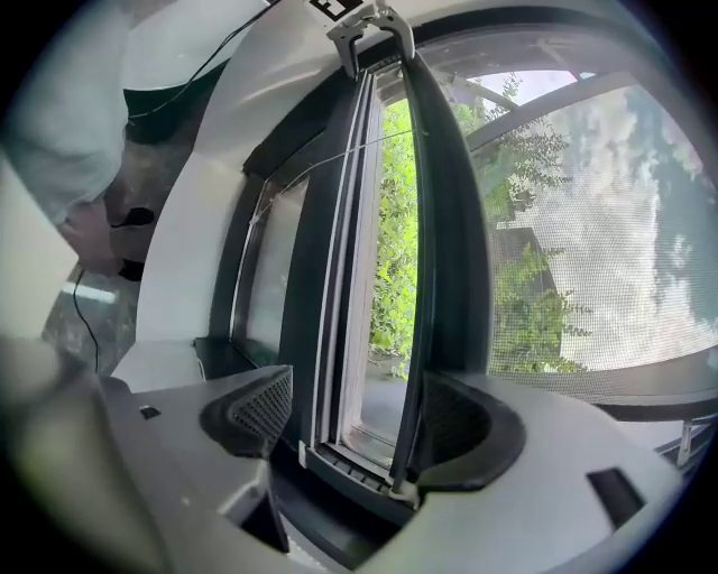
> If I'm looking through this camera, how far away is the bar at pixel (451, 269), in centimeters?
9.7
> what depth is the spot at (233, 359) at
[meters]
0.356
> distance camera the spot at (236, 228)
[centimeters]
57.9
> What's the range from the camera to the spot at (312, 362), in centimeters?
13.5
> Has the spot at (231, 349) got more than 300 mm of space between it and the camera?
yep
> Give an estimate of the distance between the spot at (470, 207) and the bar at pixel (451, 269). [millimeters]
45
